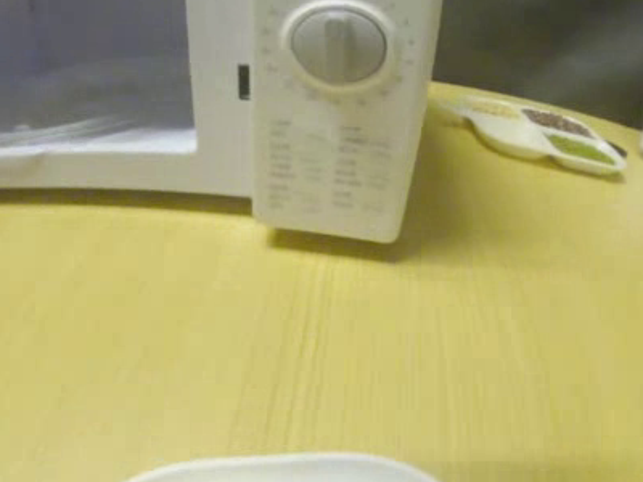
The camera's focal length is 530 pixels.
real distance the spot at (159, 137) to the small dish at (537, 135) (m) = 0.359
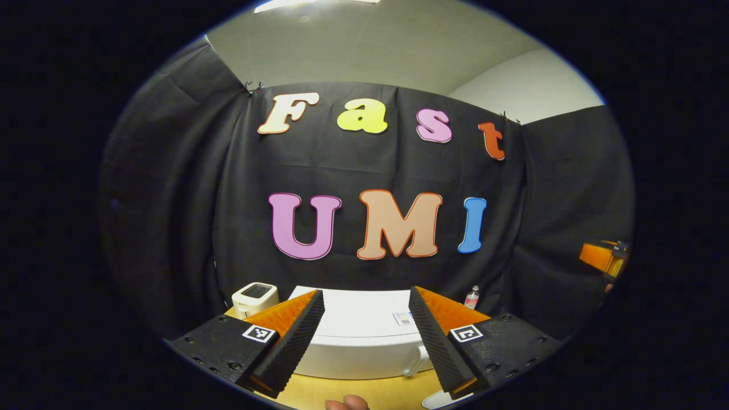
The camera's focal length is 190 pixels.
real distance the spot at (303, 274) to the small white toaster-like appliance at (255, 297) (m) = 0.223
